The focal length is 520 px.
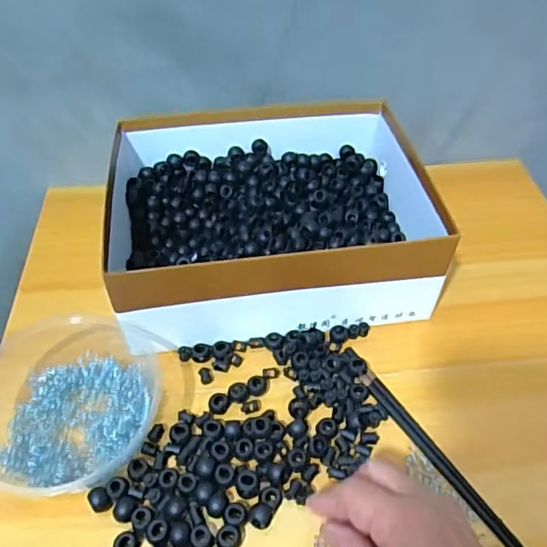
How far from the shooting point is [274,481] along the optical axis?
38.9cm

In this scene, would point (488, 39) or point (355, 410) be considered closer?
point (355, 410)

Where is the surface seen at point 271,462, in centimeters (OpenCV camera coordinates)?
(-0.2, 14.6, 40.0)

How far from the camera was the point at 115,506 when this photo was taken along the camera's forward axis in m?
0.37

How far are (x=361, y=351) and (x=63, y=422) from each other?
10.35 inches

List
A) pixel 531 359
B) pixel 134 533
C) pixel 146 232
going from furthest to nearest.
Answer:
pixel 146 232, pixel 531 359, pixel 134 533

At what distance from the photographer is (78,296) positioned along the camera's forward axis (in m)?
0.55

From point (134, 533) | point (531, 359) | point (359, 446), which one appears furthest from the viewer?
point (531, 359)

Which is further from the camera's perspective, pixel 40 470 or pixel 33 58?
pixel 33 58

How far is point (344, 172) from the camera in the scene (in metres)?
0.59

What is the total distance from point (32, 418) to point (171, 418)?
0.11 metres

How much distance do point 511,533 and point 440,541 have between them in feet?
0.47

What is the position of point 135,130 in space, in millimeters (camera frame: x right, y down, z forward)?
(-144, -150, 541)

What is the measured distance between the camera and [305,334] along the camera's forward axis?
0.46 meters

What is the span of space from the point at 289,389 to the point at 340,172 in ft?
0.87

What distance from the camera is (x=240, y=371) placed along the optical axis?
46.0cm

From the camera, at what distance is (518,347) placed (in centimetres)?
48.0

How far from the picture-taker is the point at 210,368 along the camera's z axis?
1.509ft

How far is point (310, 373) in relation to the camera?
450 mm

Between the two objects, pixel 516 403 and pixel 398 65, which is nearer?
pixel 516 403

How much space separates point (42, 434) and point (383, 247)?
31.3cm

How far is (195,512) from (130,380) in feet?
0.40

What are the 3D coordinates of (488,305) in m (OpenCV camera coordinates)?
(0.214, 0.032, 0.516)
